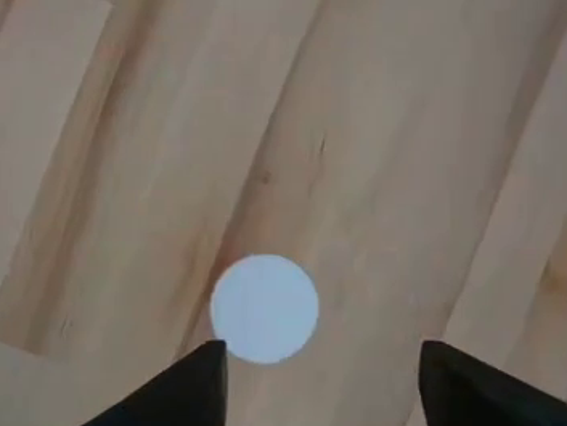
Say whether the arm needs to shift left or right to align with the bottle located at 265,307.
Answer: Horizontally, the bottle located at 265,307 is offset from the gripper to the left.
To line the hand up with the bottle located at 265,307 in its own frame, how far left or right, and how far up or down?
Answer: Aligning the claw with the bottle located at 265,307 in the gripper's own frame takes 1.7 cm left and 2.8 cm down.
